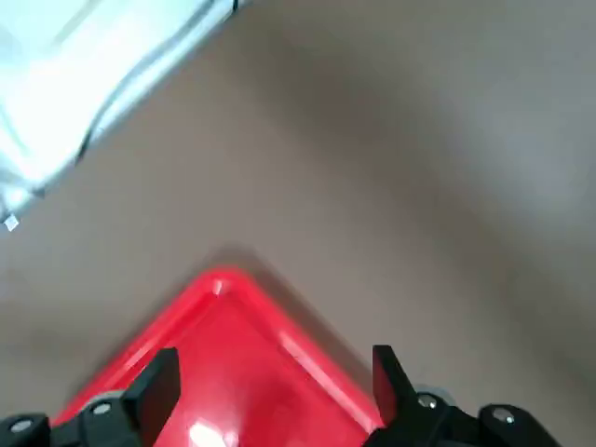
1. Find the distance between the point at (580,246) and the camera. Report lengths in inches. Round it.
About 15 in
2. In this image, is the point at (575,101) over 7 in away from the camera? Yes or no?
Yes
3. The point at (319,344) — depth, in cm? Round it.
About 38 cm
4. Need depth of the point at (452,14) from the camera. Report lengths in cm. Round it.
About 42 cm
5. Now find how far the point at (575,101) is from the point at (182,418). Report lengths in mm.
About 550 mm
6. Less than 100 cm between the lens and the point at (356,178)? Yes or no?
Yes
